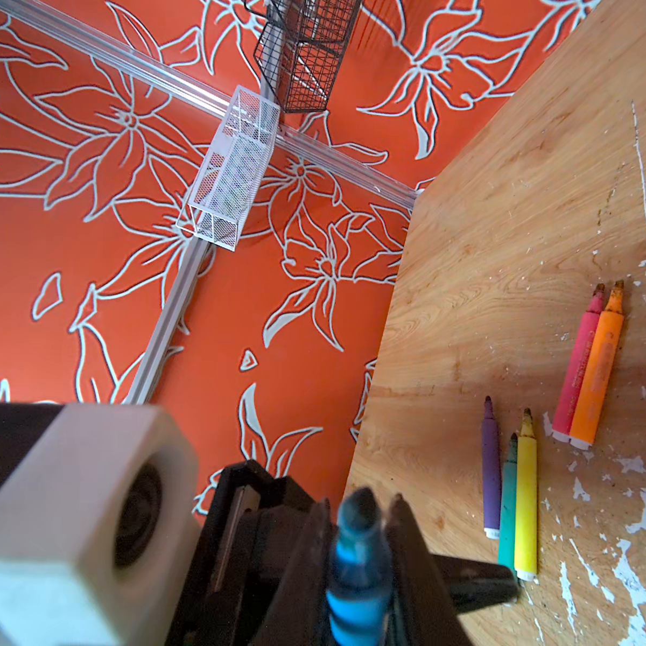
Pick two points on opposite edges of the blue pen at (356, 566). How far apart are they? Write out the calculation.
Actual span ≈ 1.2 cm
Opposite edges: (330, 566), (392, 566)
Span in the image = 392 - 330 = 62 px
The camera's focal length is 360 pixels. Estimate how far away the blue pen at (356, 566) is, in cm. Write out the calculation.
Depth = focal length · actual span / span in the image = 360 · 1.2 / 62 = 7.0 cm
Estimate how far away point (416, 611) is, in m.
0.060
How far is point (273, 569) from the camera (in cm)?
11.3
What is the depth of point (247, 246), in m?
0.790
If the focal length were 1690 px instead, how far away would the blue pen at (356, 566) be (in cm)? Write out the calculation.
Depth = focal length · actual span / span in the image = 1690 · 1.2 / 62 = 32.7 cm
